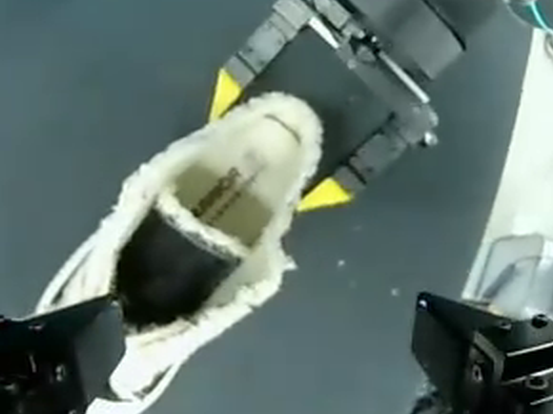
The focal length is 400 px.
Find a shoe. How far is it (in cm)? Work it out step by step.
Position in the image: (189, 254)
Edge pixels: (122, 188), (241, 319)
Size in pixels = sqrt((241 - 122)**2 + (319 - 188)**2) = 177 px
Real size ~ 8.4 cm
Depth = focal length * real size / size in pixels = 400 * 8.4 / 177 = 19.0 cm
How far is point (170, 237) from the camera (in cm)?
19.5
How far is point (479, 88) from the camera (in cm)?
36.3
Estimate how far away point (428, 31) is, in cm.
19.5
